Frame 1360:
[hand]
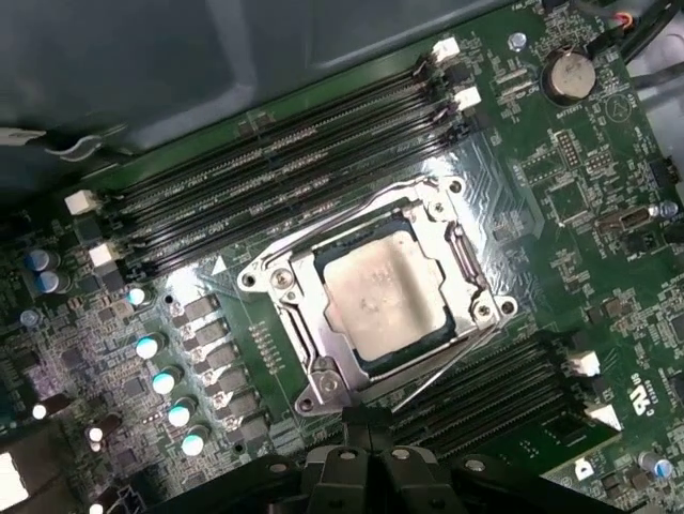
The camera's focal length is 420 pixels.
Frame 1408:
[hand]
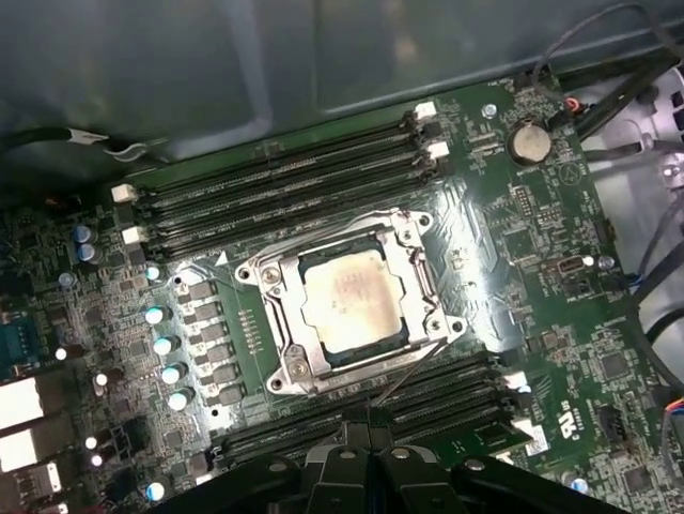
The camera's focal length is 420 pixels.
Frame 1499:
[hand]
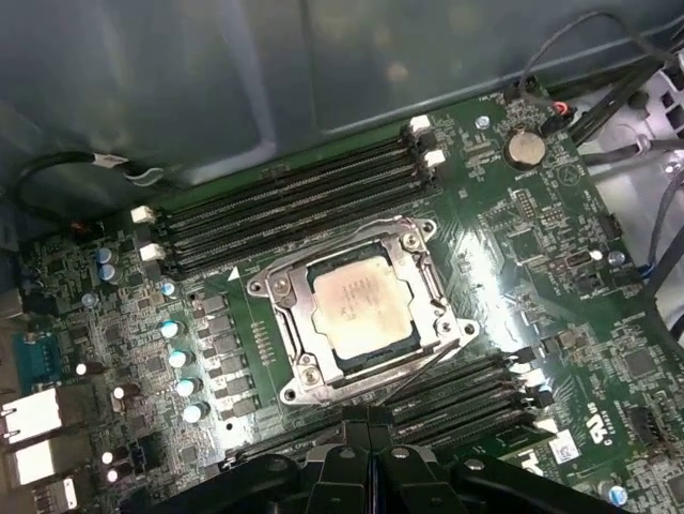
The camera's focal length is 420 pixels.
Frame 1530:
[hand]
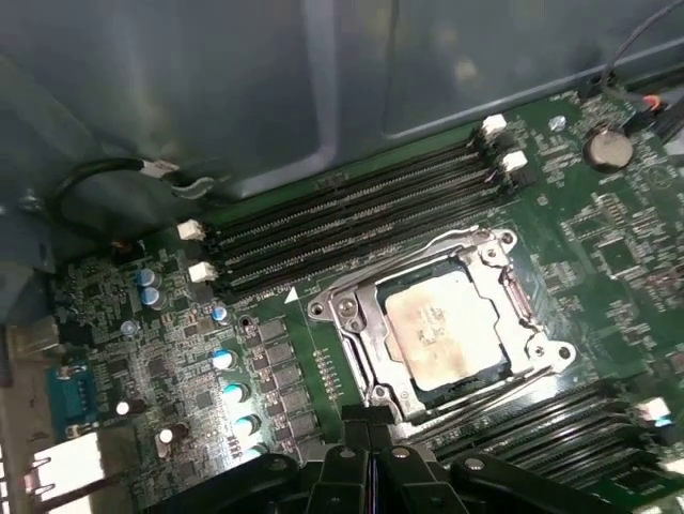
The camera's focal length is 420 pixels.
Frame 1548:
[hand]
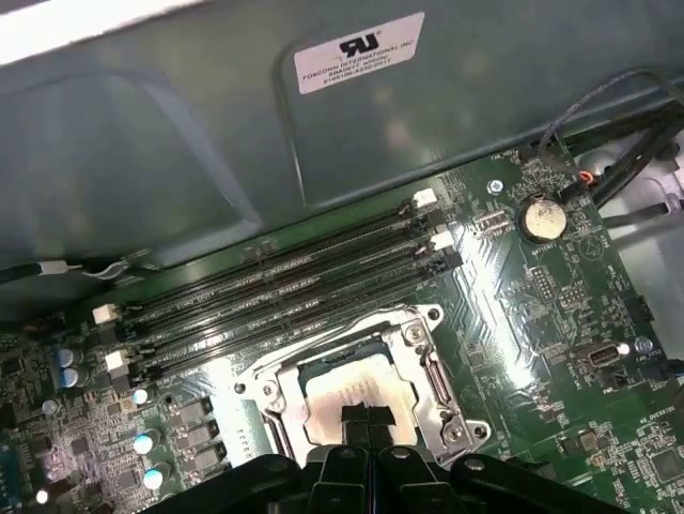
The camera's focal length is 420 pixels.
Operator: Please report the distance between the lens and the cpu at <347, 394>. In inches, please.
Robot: about 7.3 in
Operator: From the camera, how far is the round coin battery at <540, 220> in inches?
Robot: about 7.9 in
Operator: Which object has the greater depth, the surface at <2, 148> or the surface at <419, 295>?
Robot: the surface at <419, 295>
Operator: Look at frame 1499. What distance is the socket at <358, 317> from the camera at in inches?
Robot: about 8.2 in
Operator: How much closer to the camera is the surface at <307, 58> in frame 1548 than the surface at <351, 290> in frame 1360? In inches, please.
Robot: 3.0 in
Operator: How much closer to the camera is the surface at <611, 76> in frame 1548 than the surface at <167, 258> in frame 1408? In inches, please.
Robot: 1.3 in
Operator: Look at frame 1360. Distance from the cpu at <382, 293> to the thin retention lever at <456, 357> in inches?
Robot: about 1.7 in
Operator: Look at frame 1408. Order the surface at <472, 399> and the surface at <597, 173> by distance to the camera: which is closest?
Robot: the surface at <472, 399>
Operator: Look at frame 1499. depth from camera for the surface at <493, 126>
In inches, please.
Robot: about 9.4 in
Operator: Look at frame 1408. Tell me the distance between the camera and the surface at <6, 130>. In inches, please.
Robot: about 5.8 in
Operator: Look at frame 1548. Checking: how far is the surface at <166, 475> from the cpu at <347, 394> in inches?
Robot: about 3.4 in
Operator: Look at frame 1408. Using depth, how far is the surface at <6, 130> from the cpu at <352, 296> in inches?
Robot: about 5.9 in
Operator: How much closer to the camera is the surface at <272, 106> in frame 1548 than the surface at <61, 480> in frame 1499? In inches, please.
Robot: 3.0 in
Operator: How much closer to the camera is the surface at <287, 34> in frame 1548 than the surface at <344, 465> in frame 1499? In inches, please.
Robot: 0.9 in
